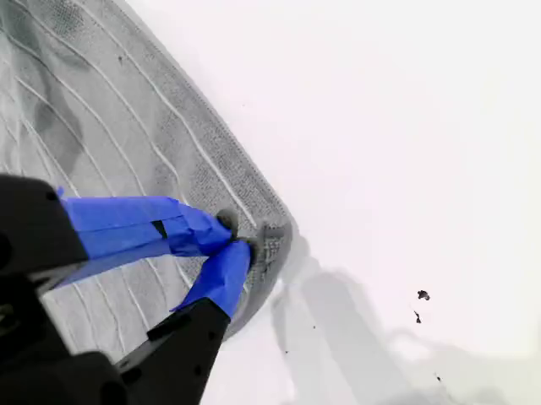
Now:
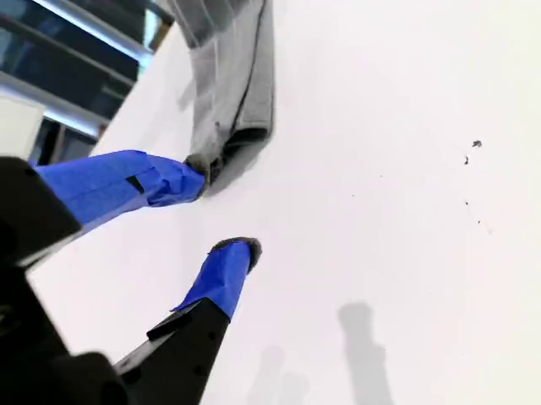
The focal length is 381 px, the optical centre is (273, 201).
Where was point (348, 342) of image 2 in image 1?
out of view
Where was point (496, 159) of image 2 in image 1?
[452, 318]
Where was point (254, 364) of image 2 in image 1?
out of view
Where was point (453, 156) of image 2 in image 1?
[399, 309]
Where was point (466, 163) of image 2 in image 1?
[418, 320]
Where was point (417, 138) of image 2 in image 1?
[348, 281]
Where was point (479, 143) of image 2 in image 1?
[426, 295]
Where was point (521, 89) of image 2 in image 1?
[456, 228]
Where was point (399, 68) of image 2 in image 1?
[296, 183]
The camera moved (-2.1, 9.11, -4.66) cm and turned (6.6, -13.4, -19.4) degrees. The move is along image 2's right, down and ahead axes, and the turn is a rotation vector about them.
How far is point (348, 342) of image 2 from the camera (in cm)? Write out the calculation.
In image 1: out of view, so can't triangulate
Estimated depth ~ 17.5 cm
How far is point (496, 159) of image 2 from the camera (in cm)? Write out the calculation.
In image 1: (452, 318)
Lens distortion: small
Corrected for the turn = (452, 318) rotated by (-6.6, 13.4, 19.4) degrees = (518, 471)
Shift in y = 471 - 159 = 312 px
Pixels from centre = 471 - 201 = 270 px
Depth = (focal length * move down - pixels from centre * move ahead) / shift = (381 * 9.11 - 270 * (-4.66)) / 312 = (3470.91 - (-1258.2)) / 312 = 4729.11 / 312 = 15.2 cm
